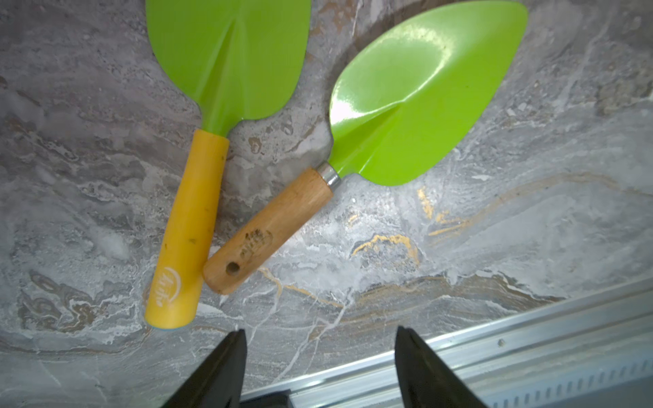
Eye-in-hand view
[request] When the wooden handle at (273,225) and the green shovel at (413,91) are slid together sideways, which edge of the green shovel makes contact, left or right?
[reply] Left.
[request] Which side of the wooden handle needs a block so the green shovel can't slide sideways into it, left or right, from the camera's view?
[reply] Right.
